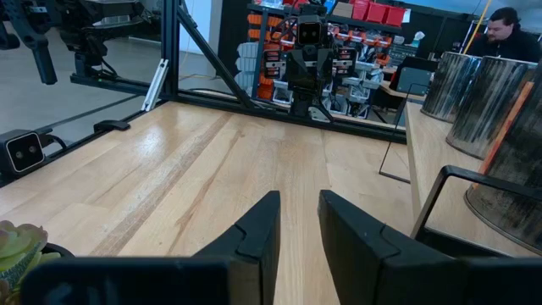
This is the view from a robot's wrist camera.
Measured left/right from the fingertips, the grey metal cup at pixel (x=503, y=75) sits 19 centimetres right.
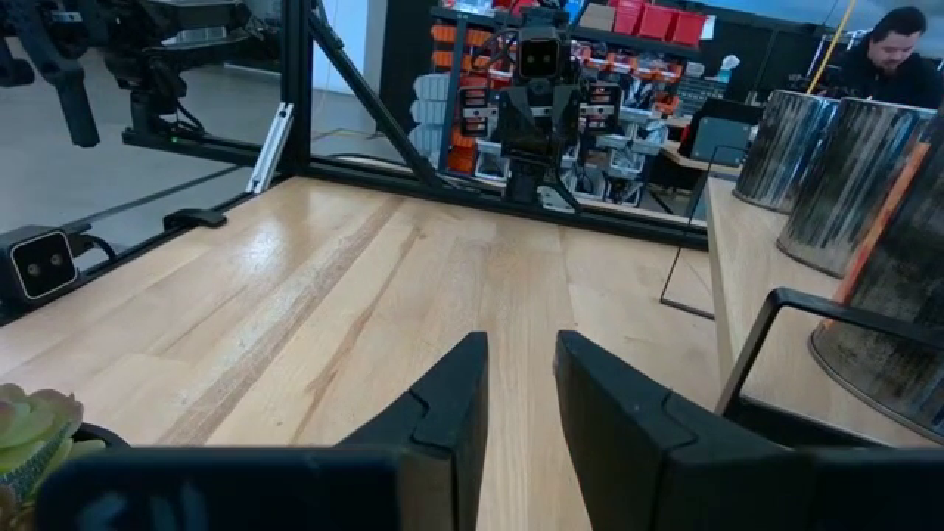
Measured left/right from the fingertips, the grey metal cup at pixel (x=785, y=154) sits 24 centimetres right.
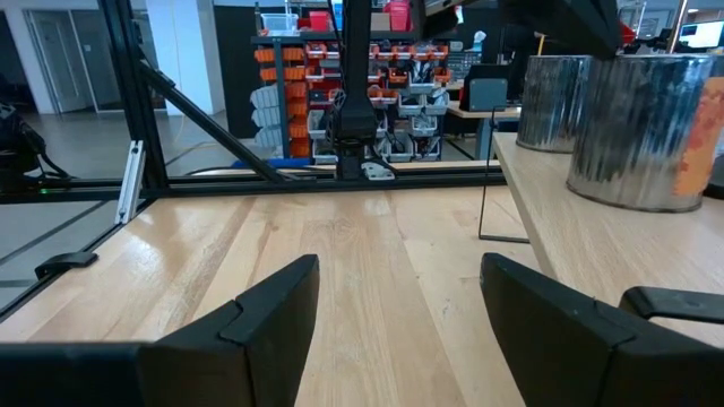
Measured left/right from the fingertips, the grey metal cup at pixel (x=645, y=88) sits 15 centimetres right.
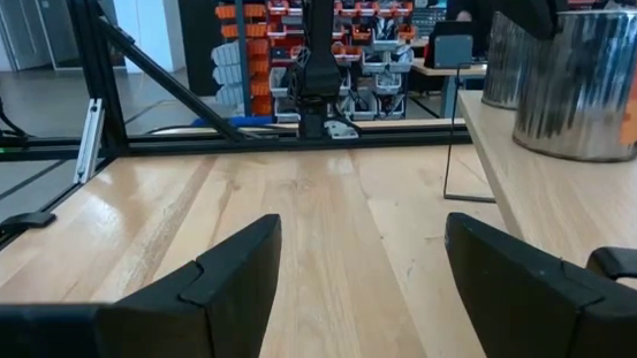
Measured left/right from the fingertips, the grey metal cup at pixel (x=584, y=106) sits 14 centimetres right.
